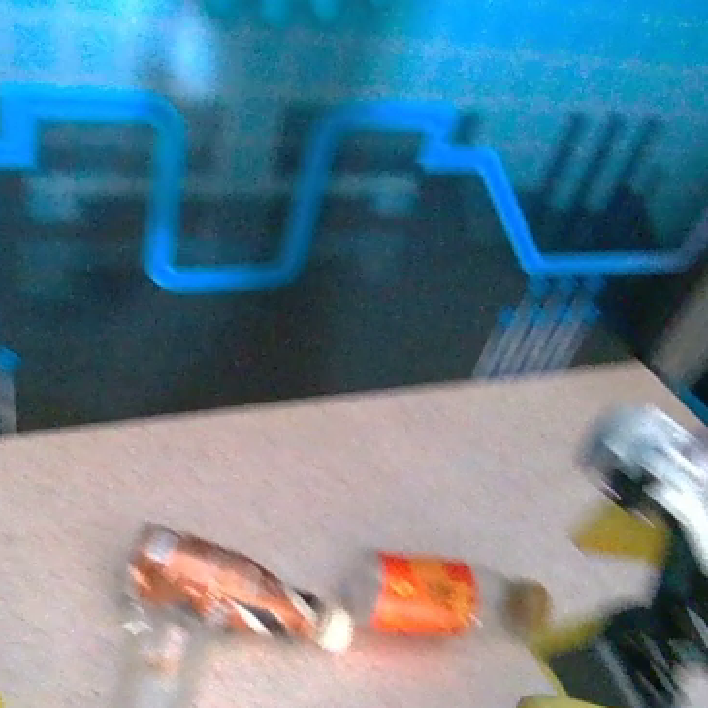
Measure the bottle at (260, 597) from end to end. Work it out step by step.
True span ≈ 17.0 cm
Opposite edges: (130, 556), (352, 626)
Span in the image = √((352 - 130)² + (626 - 556)²) = 233 px
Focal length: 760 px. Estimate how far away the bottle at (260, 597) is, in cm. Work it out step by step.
Distance from the camera = focal length · true span / span in the image = 760 · 17.0 / 233 = 55.5 cm
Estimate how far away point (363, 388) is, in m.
0.78
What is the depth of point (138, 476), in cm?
65.1
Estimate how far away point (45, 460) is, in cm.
64.4
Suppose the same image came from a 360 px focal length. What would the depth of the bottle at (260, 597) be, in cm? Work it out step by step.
Distance from the camera = focal length · true span / span in the image = 360 · 17.0 / 233 = 26.3 cm
